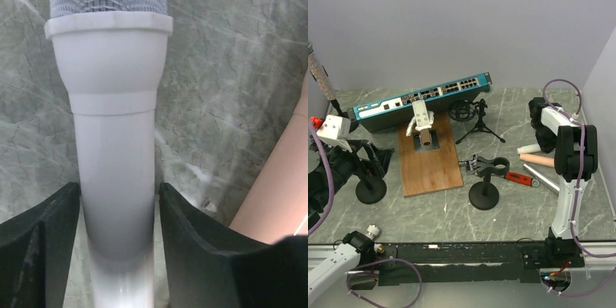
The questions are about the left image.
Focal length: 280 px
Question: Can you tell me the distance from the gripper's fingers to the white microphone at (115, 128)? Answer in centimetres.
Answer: 4.8 cm away.

